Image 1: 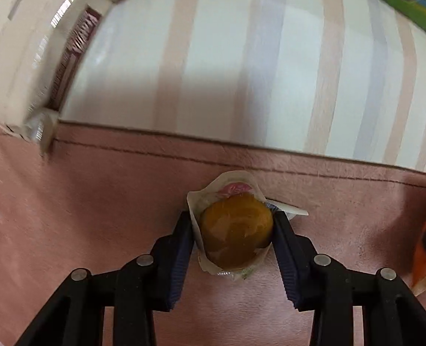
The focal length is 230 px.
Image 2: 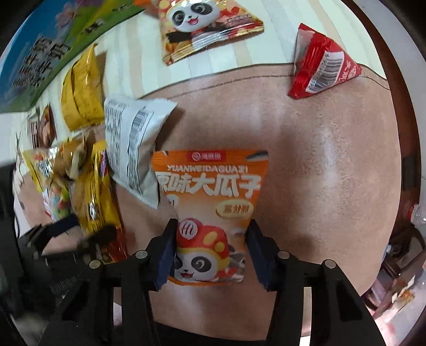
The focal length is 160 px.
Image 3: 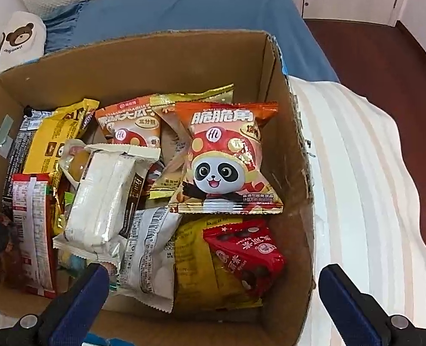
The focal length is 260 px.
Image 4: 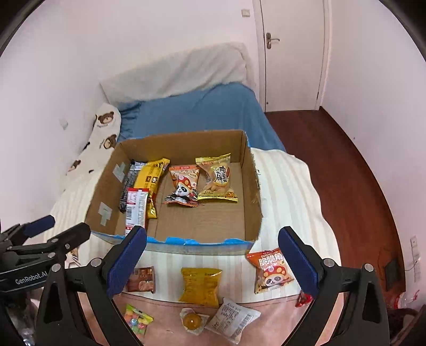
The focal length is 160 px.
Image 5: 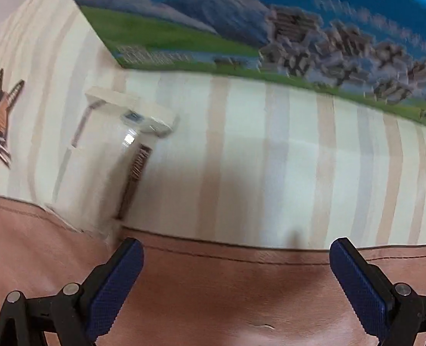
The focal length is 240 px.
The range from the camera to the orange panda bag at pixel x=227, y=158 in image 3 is 7.1 inches.
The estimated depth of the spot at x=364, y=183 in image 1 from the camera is 4.7 inches.
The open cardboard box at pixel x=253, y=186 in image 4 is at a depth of 11.7 inches.
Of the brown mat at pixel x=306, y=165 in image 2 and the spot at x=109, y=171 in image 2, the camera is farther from the spot at x=109, y=171 in image 2.
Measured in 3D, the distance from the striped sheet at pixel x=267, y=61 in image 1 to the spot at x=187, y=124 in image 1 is 1.9 inches.
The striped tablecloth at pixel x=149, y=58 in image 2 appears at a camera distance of 4.0 inches.
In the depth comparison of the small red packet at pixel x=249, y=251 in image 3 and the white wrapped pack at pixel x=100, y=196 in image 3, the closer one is the small red packet.
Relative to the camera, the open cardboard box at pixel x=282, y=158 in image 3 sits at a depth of 7.6 inches.
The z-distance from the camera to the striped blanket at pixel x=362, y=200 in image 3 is 9.4 inches.
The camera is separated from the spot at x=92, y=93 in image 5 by 6.4 inches.
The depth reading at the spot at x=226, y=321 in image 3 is 8.1 inches.
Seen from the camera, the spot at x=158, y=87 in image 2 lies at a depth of 4.3 inches.
